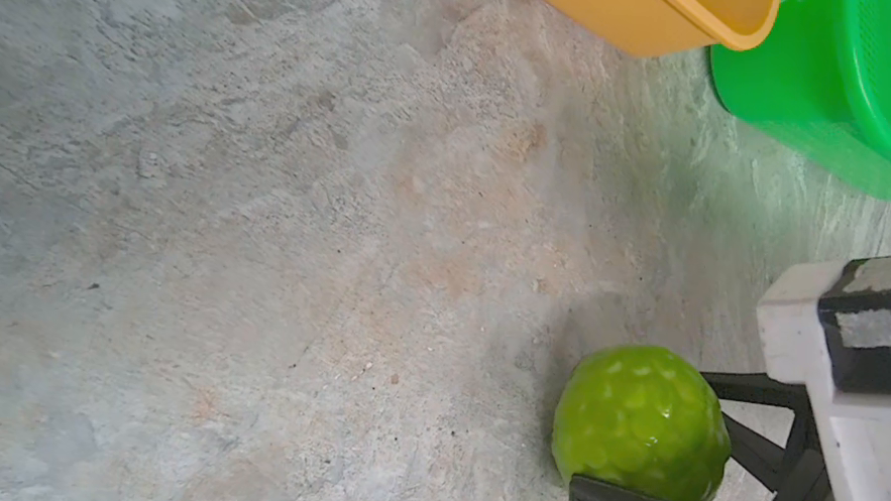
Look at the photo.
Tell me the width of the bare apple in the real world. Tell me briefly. 7.1 cm, roughly.
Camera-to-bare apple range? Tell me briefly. Close to 26.6 cm.
